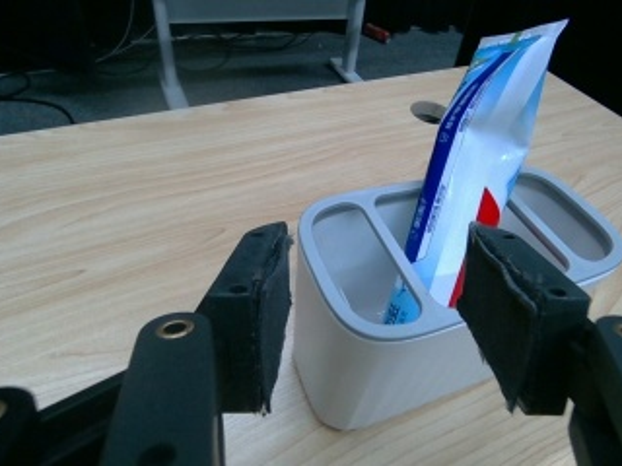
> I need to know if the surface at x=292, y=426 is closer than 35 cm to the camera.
Yes
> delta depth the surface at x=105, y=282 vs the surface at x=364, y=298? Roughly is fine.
Depth difference is 5 cm.
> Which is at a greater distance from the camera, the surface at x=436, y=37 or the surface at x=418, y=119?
Probably the surface at x=436, y=37.
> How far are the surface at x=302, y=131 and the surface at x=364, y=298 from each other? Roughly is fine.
Straight line: 24 cm.
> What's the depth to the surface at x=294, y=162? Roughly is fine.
Roughly 39 cm.
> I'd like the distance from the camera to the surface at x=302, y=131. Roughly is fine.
Maybe 43 cm.
